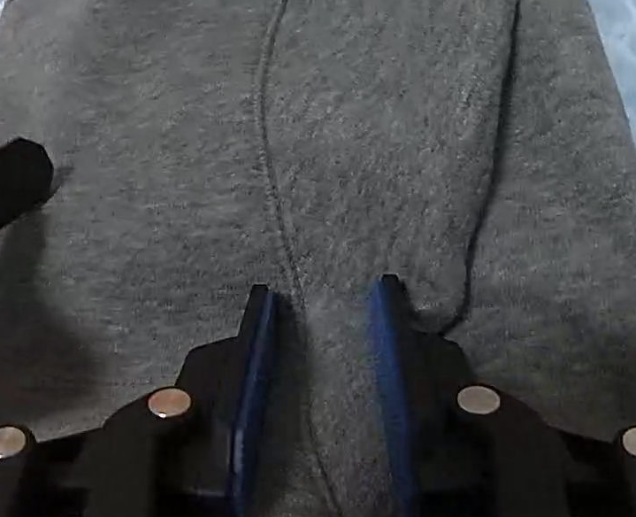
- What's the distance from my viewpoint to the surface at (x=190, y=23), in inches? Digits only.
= 5.7
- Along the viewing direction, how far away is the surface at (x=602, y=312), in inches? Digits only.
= 3.7
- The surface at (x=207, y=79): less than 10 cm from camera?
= no
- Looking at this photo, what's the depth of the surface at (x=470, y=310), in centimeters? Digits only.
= 10.5
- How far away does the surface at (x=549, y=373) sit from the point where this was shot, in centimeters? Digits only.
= 9.8
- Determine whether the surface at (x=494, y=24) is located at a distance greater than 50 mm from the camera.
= yes
